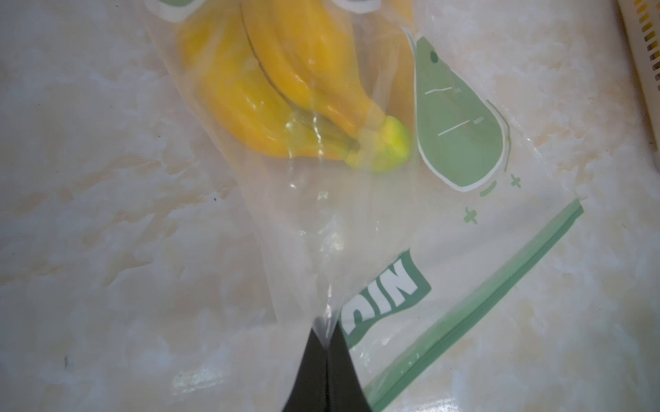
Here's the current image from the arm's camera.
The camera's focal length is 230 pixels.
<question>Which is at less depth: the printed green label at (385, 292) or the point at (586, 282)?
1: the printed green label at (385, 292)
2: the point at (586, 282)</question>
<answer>1</answer>
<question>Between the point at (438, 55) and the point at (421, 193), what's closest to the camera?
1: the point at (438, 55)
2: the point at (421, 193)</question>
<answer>2</answer>
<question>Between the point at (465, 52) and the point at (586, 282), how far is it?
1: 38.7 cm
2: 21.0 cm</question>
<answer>2</answer>
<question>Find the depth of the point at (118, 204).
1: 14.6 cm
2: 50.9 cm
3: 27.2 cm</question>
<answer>1</answer>
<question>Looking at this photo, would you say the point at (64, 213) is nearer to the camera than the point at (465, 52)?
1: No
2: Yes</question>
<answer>2</answer>
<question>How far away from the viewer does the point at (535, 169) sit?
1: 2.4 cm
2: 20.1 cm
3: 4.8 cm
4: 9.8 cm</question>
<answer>2</answer>
